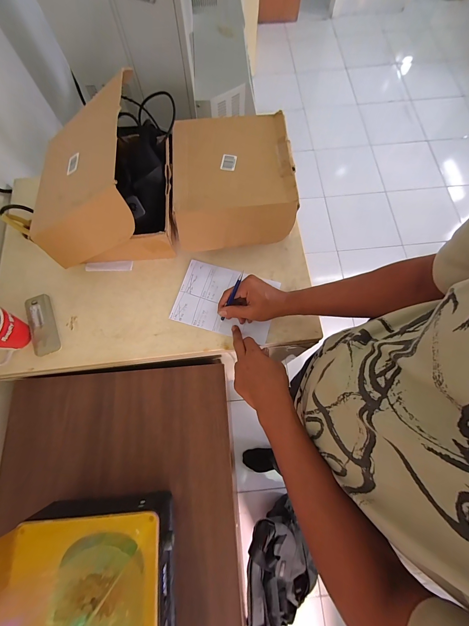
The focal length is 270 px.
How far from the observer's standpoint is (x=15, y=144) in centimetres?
68.6

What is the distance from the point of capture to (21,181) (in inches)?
26.81

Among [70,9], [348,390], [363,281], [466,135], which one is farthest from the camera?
[466,135]

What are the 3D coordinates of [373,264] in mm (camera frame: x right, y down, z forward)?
(823, -285, 1579)

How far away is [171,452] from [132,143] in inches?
25.53

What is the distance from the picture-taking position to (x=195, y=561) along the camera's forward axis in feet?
1.56

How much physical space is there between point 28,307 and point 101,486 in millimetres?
383

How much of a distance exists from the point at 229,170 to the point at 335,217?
1493mm

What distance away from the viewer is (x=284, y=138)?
0.57 m

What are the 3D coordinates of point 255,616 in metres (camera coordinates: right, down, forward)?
(0.060, 0.885, 0.779)

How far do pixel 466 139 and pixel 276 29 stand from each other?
1558 mm

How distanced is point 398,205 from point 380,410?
6.466ft

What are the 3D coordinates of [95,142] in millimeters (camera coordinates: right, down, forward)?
(-238, -292, 458)

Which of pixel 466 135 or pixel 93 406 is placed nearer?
pixel 93 406

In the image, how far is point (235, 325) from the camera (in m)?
0.56

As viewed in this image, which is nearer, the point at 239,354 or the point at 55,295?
the point at 239,354

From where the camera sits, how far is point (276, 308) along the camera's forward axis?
1.656 feet

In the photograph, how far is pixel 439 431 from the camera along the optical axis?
0.22 metres

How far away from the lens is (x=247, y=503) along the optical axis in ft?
3.71

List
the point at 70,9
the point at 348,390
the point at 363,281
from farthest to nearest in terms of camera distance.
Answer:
the point at 70,9 > the point at 363,281 > the point at 348,390

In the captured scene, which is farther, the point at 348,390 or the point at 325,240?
the point at 325,240

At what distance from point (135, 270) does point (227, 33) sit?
2.643ft

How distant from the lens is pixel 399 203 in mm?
1761
